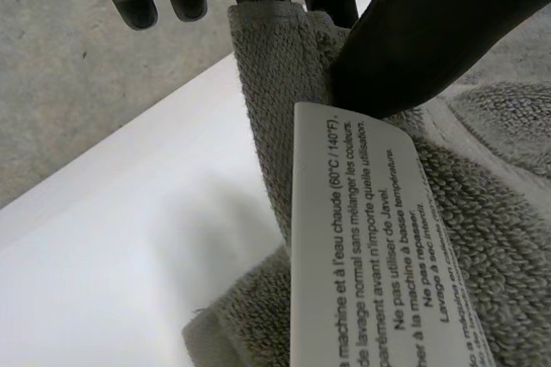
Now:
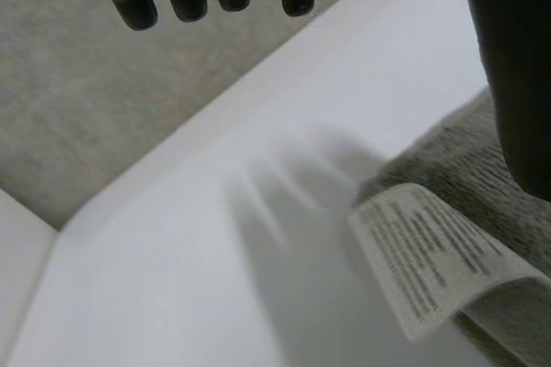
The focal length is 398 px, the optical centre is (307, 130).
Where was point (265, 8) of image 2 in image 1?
[139, 65]
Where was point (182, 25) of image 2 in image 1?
[40, 79]
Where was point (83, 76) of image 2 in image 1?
out of view
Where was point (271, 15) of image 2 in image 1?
[145, 73]
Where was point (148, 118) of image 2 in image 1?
out of view
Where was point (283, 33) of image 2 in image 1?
[158, 92]
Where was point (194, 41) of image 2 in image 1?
[54, 96]
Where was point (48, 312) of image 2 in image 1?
out of view
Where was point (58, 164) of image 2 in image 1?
out of view
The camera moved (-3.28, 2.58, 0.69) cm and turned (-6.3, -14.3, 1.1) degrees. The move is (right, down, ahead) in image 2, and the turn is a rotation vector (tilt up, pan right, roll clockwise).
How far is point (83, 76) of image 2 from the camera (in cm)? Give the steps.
In image 1: out of view, so can't triangulate
Depth ≈ 49.3 cm
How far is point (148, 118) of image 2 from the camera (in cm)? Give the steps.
In image 1: out of view, so can't triangulate
Depth ≈ 53.4 cm
